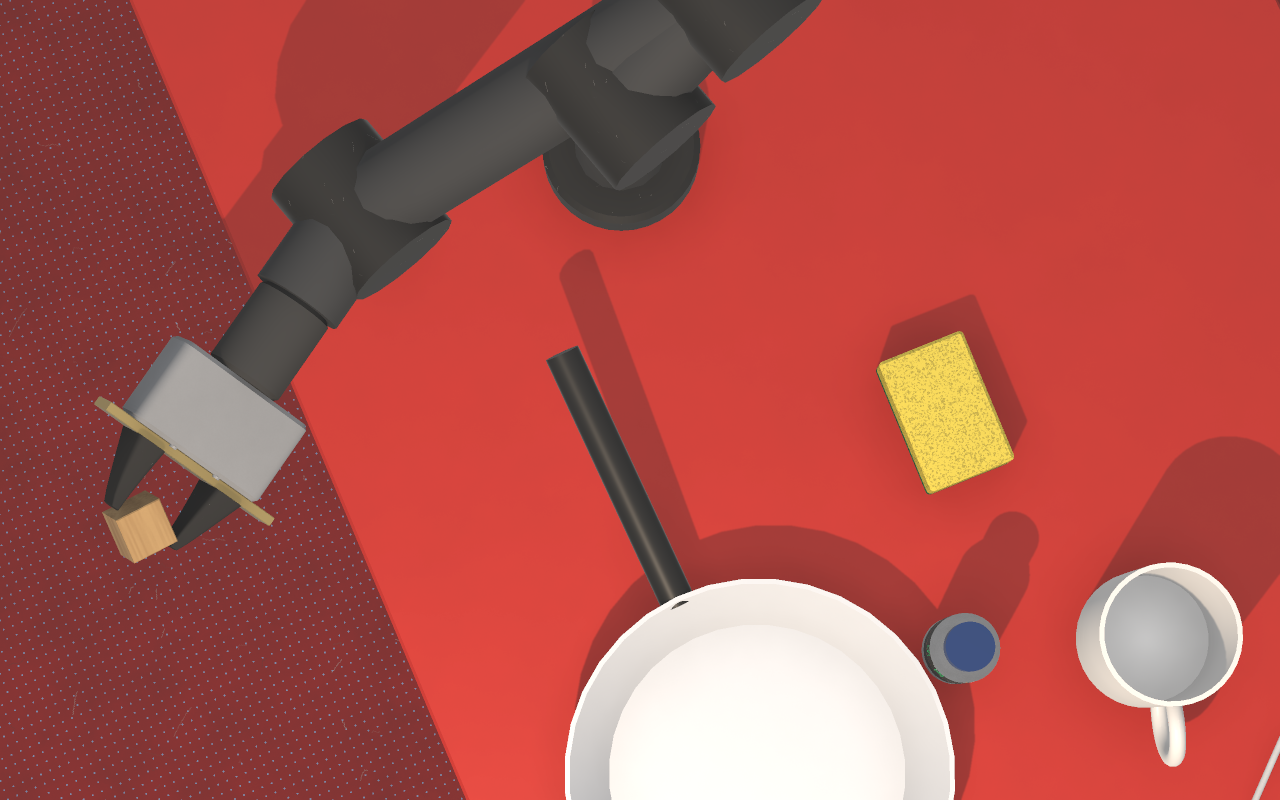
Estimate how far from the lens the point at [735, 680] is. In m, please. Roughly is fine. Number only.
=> 1.9
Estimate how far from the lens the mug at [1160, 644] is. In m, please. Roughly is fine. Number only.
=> 1.9
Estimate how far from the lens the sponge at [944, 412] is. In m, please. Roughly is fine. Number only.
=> 1.9
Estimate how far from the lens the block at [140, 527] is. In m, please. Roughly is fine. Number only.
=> 1.9
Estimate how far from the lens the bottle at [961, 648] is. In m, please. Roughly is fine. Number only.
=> 1.9
